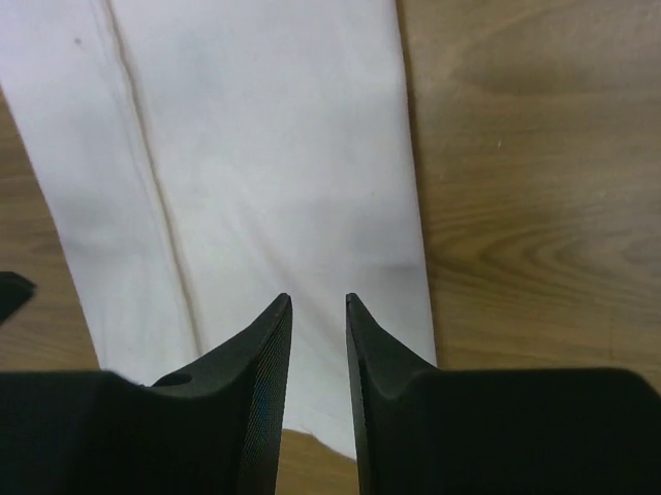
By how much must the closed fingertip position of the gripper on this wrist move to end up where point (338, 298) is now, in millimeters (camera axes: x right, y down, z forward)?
(8, 4, 44)

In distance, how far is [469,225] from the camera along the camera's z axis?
156mm

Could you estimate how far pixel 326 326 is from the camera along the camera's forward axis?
202 millimetres

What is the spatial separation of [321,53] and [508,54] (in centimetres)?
6.7

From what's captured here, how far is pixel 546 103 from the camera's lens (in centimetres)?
13.2

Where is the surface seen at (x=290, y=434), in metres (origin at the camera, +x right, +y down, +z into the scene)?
(-0.026, 0.112, 0.244)

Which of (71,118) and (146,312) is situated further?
(146,312)

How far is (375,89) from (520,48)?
4.9 centimetres

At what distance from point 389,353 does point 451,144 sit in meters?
0.091

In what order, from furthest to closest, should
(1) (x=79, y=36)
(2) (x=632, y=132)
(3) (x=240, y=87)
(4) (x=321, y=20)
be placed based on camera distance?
(1) (x=79, y=36) → (3) (x=240, y=87) → (4) (x=321, y=20) → (2) (x=632, y=132)

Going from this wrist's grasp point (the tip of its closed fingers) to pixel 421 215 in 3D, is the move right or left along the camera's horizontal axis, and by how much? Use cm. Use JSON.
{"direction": "right", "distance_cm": 4.2}

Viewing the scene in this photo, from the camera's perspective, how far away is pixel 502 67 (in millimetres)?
134

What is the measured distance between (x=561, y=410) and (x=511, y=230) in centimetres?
13.0

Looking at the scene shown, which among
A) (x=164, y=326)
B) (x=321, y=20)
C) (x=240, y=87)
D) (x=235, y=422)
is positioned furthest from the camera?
(x=164, y=326)

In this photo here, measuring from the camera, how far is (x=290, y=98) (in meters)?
0.165

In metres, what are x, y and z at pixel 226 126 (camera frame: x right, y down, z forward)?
(-0.049, -0.057, 0.185)

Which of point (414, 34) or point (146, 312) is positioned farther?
point (146, 312)

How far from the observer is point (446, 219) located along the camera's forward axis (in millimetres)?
159

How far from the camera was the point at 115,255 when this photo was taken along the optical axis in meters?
0.255

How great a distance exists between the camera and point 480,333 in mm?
170

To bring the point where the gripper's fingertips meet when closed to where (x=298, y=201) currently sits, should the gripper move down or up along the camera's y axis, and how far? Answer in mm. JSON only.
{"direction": "up", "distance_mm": 41}

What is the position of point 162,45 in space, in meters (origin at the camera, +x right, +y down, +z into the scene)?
(-0.079, -0.095, 0.186)

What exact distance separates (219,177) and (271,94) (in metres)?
0.052

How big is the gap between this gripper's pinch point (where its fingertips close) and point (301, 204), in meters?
0.054

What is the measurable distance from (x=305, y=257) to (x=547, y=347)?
0.110 meters

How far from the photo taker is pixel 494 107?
5.48 inches

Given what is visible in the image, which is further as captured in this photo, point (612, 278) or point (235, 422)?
point (612, 278)
